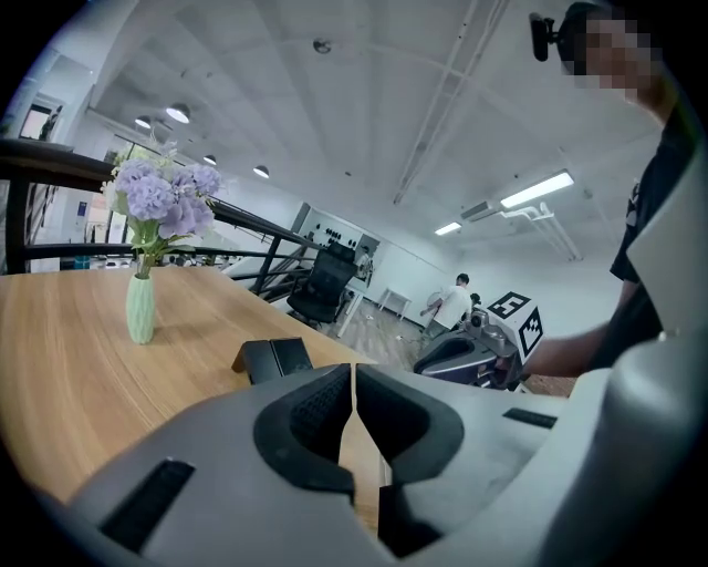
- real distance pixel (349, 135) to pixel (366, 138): 41 centimeters
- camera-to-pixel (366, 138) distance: 277 centimeters
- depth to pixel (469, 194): 283 centimeters
